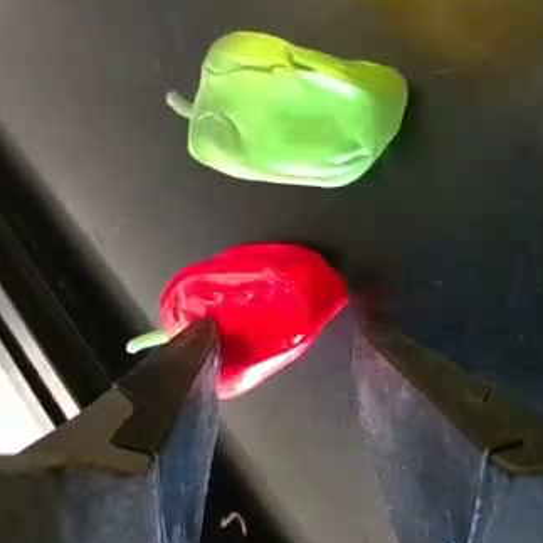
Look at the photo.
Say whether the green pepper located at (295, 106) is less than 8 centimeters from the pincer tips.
Yes.

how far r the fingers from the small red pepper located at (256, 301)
1.6 centimeters from the fingertips.

